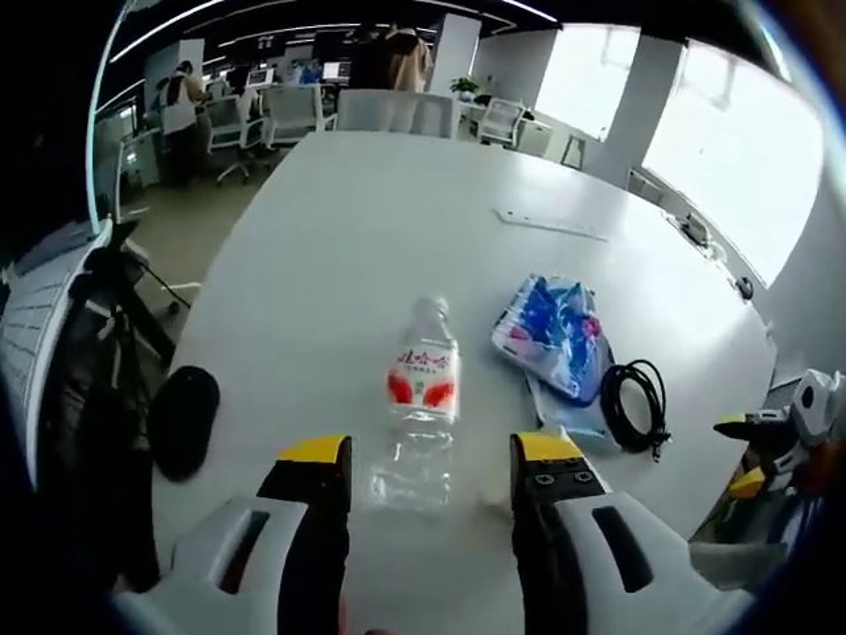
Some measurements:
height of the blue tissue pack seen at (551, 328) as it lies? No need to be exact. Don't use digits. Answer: Five centimetres
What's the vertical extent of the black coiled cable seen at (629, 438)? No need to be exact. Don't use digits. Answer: Two centimetres
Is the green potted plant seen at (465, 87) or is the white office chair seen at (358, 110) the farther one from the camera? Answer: The green potted plant
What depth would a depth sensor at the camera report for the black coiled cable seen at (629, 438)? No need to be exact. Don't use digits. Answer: Twenty-one centimetres
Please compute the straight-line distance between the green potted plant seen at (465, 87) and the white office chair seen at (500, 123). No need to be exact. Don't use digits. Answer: Seventy centimetres
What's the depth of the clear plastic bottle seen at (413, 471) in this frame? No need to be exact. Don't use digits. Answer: Eighteen centimetres
